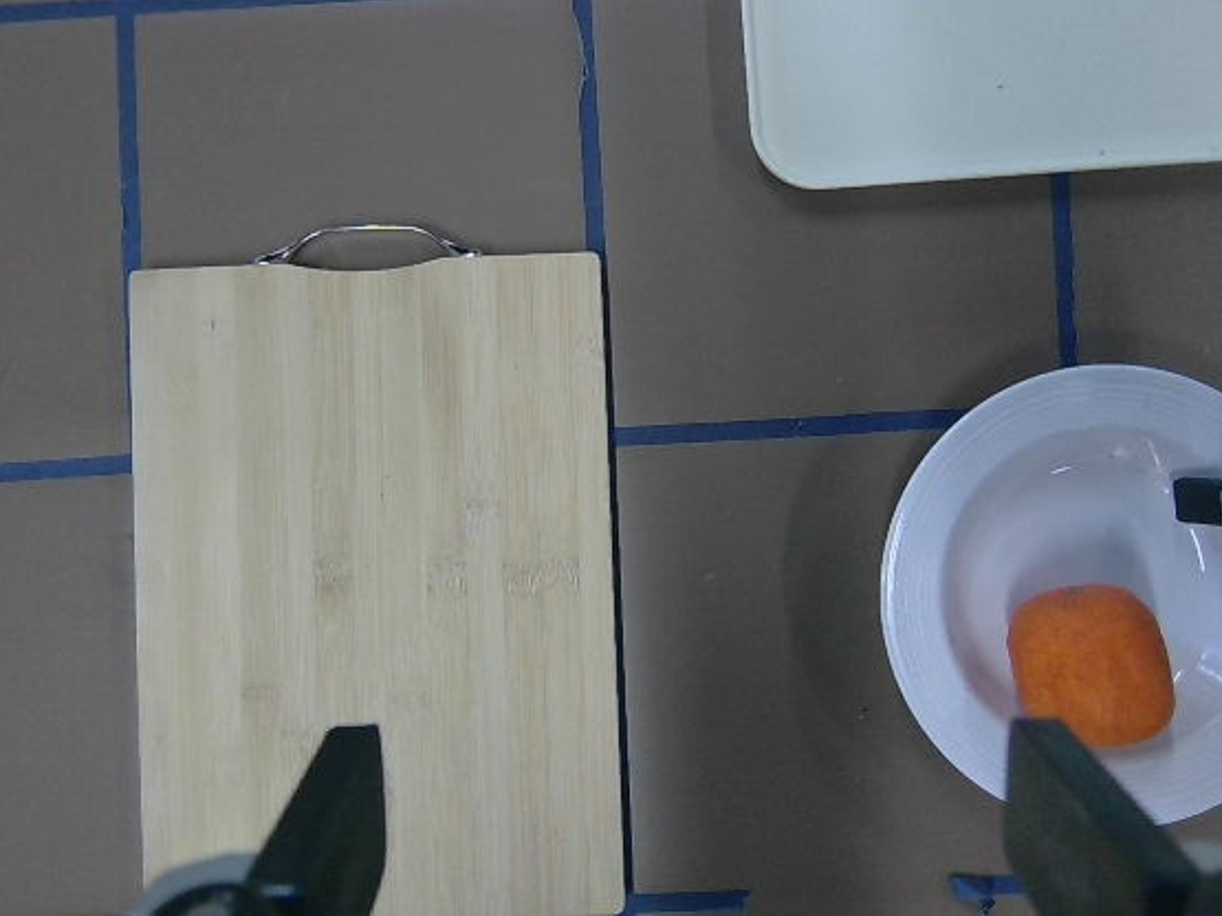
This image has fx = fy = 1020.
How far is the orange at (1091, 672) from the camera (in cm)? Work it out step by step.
Physical size ≈ 7.3 cm
Edge pixels: (1075, 587), (1106, 744)
Size in the image = √((1106 − 1075)² + (744 − 587)²) = 160 px
Distance from the camera = focal length × physical size ÷ size in the image = 1020 × 7.3 ÷ 160 = 46.5 cm
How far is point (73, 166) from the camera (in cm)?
55.0
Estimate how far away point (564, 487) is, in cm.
53.2
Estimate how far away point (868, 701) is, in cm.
53.3
